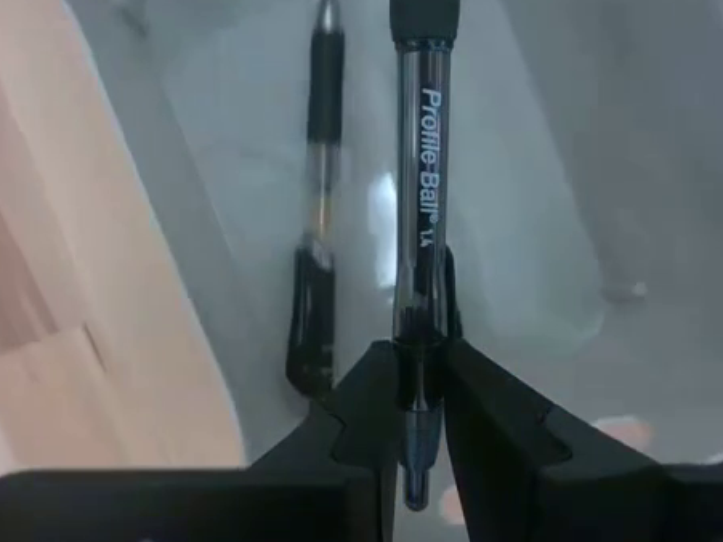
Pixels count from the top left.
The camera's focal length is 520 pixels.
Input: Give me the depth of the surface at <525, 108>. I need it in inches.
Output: roughly 7.5 inches
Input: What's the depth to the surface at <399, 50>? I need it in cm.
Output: roughly 9.2 centimeters
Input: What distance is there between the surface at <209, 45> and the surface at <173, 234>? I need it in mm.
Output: roughly 67 millimeters
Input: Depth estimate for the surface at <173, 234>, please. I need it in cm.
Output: roughly 18.3 centimeters
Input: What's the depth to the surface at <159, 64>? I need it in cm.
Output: roughly 18.1 centimeters
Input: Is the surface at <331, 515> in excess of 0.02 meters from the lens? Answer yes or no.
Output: yes
